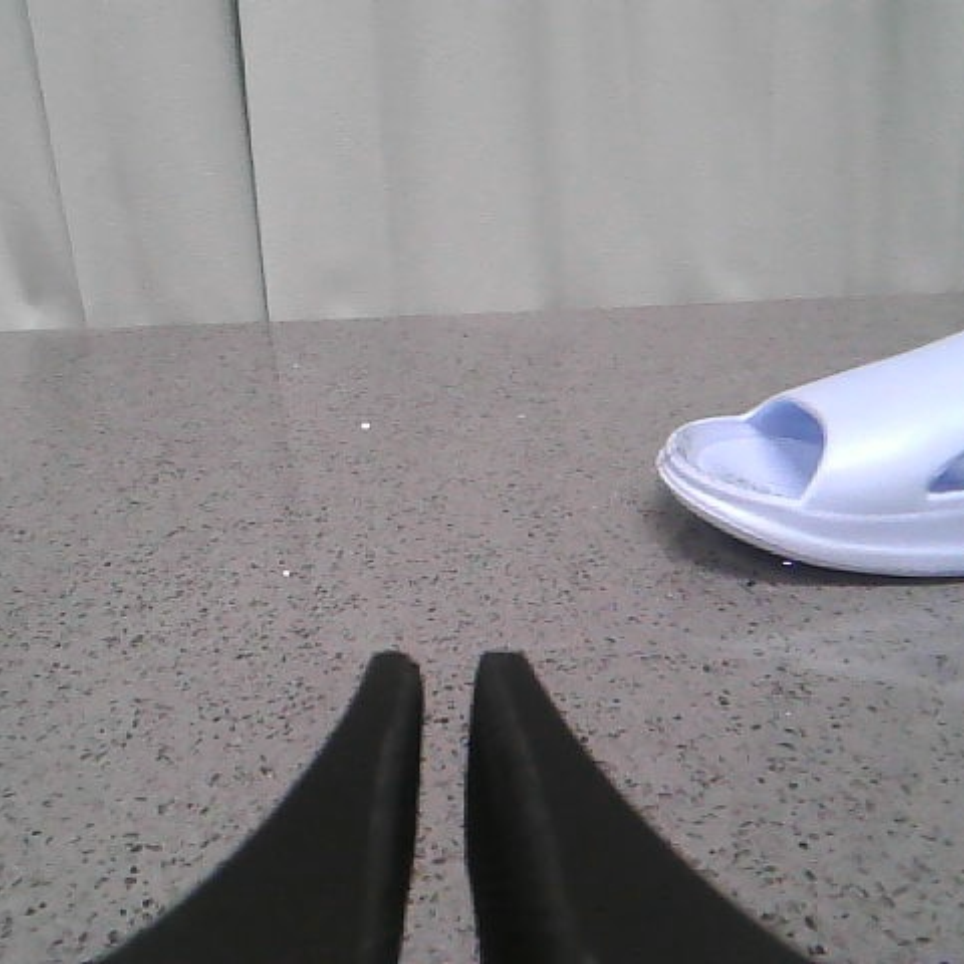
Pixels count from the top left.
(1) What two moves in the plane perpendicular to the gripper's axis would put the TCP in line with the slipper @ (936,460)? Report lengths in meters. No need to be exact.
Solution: 0.15 meters to the right, 0.04 meters down
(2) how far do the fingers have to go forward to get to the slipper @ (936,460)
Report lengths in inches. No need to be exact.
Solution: 7 inches
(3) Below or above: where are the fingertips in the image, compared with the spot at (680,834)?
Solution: above
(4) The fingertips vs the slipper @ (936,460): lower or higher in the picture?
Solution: lower
